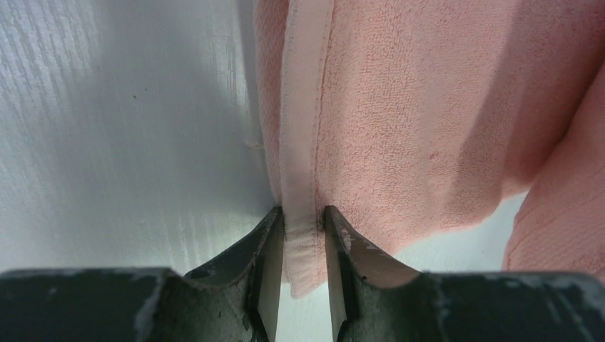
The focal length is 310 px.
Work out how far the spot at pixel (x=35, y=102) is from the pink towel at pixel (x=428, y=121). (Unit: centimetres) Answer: 15.0 centimetres
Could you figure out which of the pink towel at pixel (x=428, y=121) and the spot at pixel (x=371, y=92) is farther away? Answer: the pink towel at pixel (x=428, y=121)
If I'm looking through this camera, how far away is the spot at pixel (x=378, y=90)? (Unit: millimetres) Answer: 128 millimetres
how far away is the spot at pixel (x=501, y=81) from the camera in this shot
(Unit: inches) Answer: 6.1 inches
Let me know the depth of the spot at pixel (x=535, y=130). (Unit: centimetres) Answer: 17.9 centimetres
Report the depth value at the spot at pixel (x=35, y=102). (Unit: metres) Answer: 0.087 metres
